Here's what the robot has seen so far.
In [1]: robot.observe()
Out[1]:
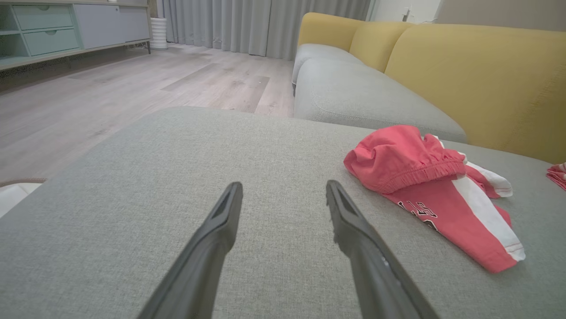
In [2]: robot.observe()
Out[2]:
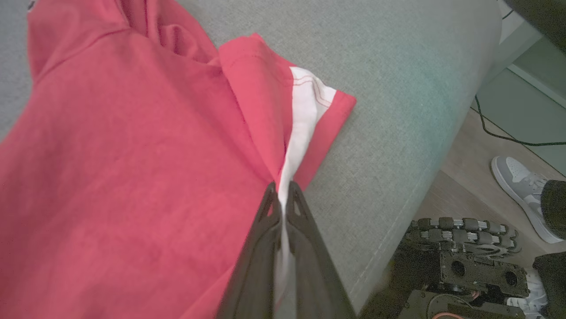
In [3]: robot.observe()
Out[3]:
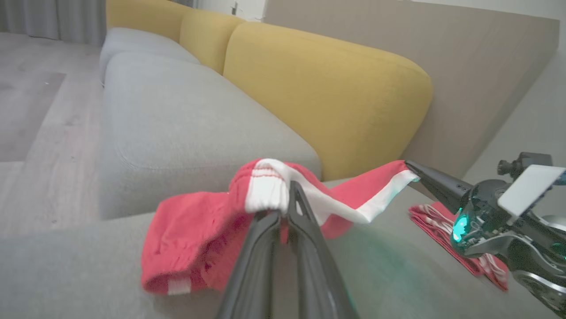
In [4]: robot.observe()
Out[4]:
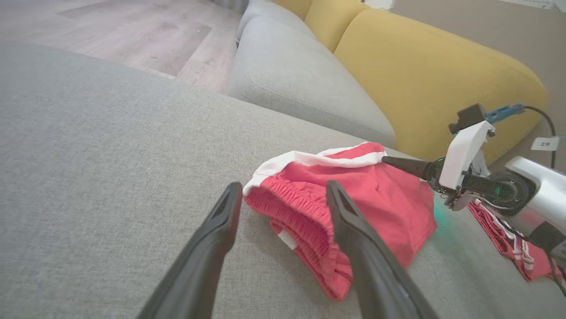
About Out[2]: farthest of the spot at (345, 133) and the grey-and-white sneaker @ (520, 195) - The grey-and-white sneaker @ (520, 195).
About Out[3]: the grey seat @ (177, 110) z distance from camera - 592 mm.
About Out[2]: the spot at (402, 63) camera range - 223 mm.
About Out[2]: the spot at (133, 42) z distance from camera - 127 mm.
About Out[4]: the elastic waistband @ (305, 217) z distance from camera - 170 mm.
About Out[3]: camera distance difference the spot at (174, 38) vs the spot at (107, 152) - 1753 mm.
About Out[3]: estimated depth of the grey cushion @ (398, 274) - 280 mm.
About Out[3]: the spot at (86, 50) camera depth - 2230 mm.
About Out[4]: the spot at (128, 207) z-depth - 166 mm.
